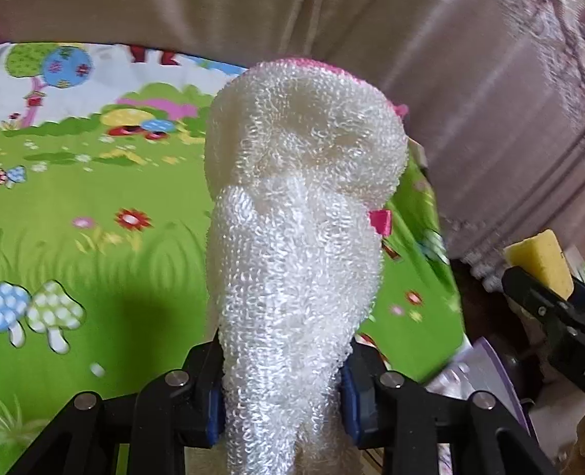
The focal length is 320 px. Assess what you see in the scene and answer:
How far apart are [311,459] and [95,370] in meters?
0.221

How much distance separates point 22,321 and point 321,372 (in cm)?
27.4

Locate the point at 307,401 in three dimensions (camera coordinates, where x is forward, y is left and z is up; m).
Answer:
(0.078, -0.004, -0.045)

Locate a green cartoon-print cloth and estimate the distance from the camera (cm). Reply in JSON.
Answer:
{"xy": [58, 216], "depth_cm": 27.5}

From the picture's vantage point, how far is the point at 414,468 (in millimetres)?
45

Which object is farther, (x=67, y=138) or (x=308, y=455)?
(x=67, y=138)

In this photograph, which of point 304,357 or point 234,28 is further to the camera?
point 234,28

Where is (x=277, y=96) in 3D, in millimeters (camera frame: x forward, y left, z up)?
(92, 5, 44)

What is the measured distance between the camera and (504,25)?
47.0cm

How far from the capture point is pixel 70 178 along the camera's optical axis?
310 millimetres

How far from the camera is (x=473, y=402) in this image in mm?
63

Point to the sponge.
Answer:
(541, 259)

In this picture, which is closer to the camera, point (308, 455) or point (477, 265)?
point (308, 455)

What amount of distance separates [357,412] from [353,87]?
0.311 ft

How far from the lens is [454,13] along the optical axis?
19.06 inches

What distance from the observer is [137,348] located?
0.786 feet

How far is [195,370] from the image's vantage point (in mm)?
80

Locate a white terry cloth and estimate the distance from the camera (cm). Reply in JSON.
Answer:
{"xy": [298, 241], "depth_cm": 8.9}

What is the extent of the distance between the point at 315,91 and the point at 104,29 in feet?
1.808

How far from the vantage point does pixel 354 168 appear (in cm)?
9.7
